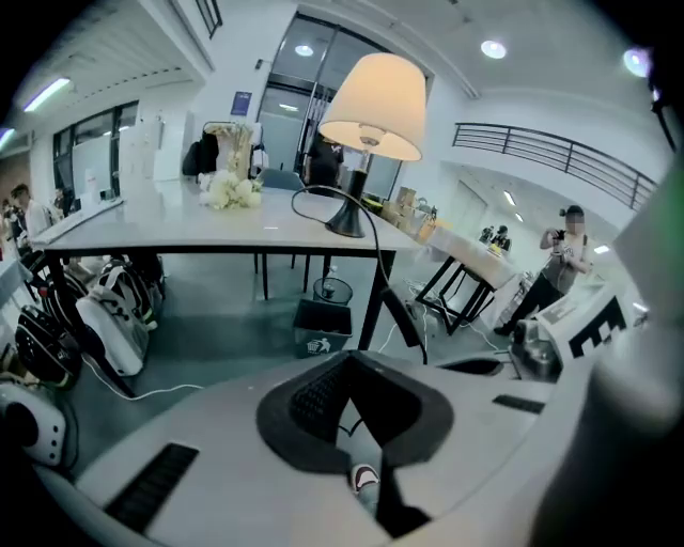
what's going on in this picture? A wide-angle robot camera view of a bright indoor room with a white table holding a lamp and white flowers, bags and bins on the floor, and a person on the right who seems to be holding a camera.
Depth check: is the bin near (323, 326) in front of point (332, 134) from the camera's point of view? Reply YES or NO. NO
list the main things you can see table, lamp, white flowers, bins, backpacks, chair, people
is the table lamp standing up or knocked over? upright
